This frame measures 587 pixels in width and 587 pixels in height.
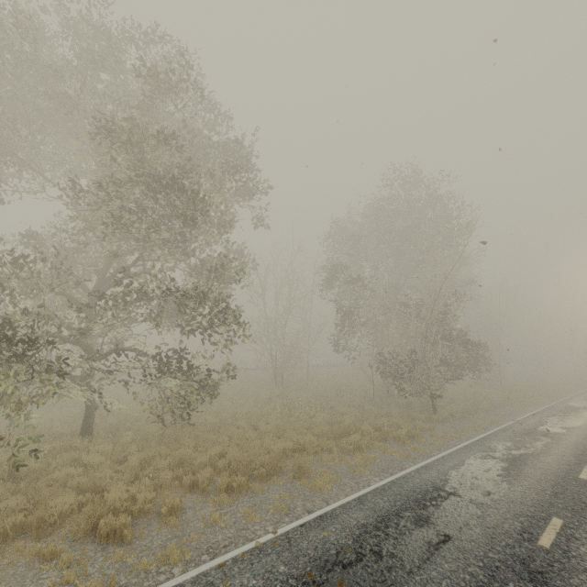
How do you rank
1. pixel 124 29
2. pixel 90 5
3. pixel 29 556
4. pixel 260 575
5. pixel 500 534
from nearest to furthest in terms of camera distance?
pixel 260 575 < pixel 29 556 < pixel 500 534 < pixel 90 5 < pixel 124 29

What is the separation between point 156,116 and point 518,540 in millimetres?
15922

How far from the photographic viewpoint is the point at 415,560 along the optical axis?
525 centimetres

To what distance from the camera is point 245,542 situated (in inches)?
234

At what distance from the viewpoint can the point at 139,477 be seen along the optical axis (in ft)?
28.3

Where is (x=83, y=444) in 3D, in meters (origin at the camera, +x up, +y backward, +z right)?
(-5.26, -10.23, -7.33)

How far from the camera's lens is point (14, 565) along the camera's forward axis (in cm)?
524

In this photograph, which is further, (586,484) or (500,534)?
(586,484)

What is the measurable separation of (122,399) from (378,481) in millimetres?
16227

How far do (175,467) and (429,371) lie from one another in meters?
13.9

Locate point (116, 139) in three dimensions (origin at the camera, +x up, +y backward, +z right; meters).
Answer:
(4.28, -8.18, -4.92)

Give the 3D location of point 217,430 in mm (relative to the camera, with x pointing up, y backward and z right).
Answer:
(-5865, -12555, -3237)

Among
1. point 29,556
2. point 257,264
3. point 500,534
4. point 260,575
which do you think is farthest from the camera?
point 257,264

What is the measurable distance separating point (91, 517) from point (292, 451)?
23.1 ft

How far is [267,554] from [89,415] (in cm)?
969

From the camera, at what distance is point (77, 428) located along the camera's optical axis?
11.5 meters

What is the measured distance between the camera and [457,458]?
1045 cm

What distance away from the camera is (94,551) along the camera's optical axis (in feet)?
18.5

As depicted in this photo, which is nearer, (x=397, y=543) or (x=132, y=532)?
(x=397, y=543)

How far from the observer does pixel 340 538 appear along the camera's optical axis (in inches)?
231

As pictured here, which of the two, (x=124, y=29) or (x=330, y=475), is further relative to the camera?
(x=124, y=29)

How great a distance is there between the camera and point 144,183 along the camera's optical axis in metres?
8.33
